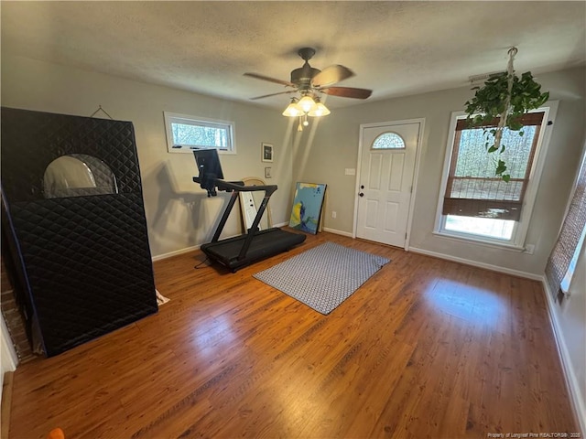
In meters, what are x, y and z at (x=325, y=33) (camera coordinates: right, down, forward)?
(0.24, -1.37, 1.71)

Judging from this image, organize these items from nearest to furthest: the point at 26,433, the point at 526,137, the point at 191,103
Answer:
the point at 26,433 < the point at 526,137 < the point at 191,103

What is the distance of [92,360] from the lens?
1.68 meters

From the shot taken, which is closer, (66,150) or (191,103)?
(66,150)

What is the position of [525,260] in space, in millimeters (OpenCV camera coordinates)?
(2814, 494, 2826)

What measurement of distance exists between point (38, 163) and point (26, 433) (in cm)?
154

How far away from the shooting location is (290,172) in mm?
4934

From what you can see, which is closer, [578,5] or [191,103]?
[578,5]

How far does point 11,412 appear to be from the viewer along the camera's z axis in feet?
4.38

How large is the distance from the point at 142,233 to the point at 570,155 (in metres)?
4.26

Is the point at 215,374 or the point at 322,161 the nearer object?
the point at 215,374

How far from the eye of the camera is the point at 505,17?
1.52 metres

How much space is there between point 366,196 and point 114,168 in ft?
11.4

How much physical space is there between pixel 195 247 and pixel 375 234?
3022 mm

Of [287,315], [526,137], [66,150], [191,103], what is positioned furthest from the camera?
[191,103]

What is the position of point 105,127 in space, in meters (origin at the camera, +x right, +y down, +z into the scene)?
(-1.39, -0.68, 1.72)

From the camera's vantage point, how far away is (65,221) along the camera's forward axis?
1625 millimetres

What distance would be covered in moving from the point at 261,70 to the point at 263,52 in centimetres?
44

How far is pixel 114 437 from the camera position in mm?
1227

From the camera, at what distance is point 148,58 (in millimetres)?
2164

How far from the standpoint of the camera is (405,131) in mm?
3453

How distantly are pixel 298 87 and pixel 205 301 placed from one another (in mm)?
2257

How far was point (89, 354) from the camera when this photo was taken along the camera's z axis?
173 cm
